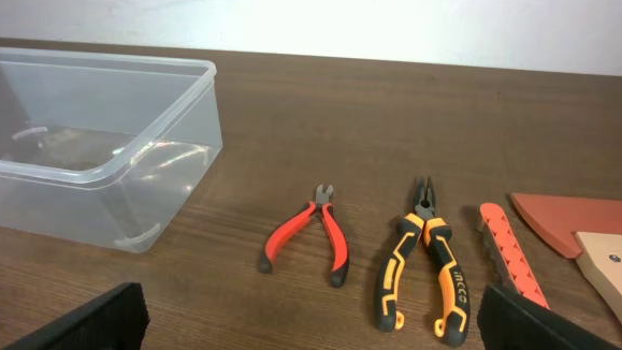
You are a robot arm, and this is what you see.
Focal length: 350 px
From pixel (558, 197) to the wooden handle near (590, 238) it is 5.8 cm.
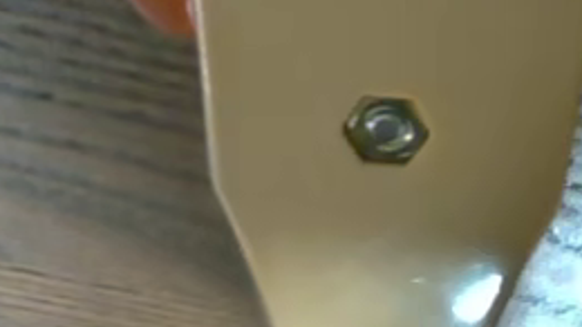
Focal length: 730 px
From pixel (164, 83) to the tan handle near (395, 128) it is 3.7 cm.
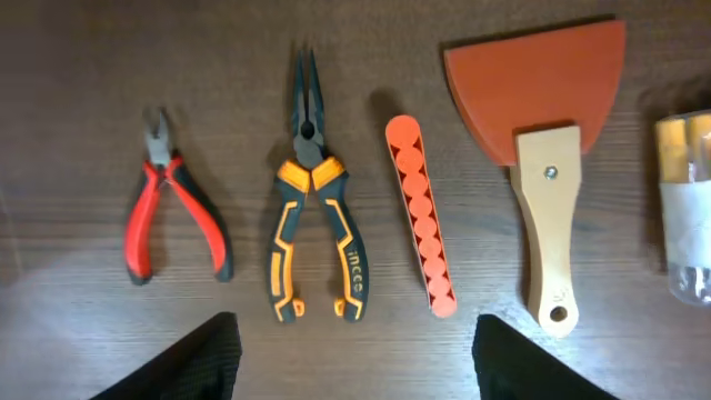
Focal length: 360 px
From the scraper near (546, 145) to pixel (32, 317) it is 35.8 cm.
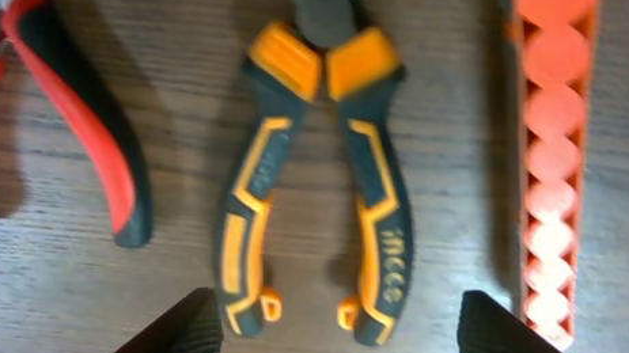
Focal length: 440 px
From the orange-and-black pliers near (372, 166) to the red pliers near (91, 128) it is 8.3 cm.
